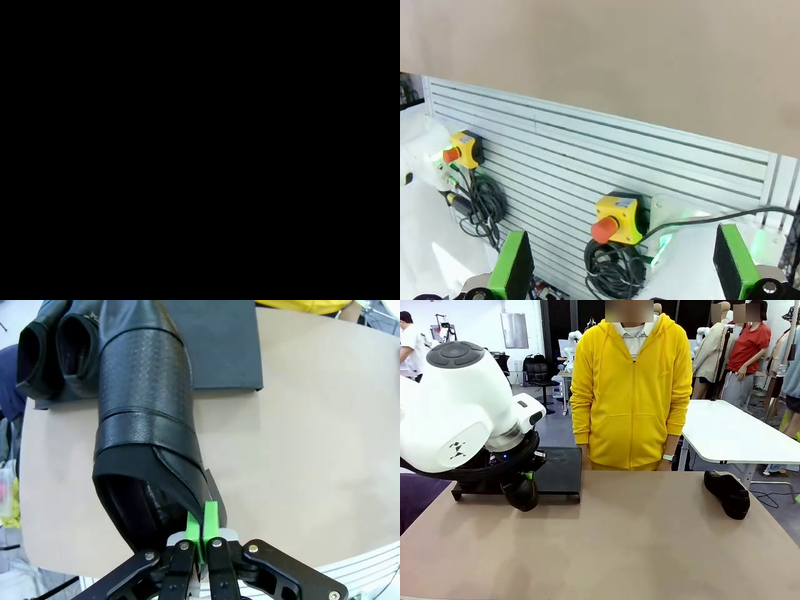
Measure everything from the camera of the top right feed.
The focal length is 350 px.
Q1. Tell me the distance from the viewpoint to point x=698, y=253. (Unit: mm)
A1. 498 millimetres

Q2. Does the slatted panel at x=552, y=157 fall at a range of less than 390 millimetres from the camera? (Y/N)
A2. N

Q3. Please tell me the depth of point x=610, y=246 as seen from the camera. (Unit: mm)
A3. 715 millimetres

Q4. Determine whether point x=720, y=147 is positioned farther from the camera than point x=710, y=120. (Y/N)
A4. Y

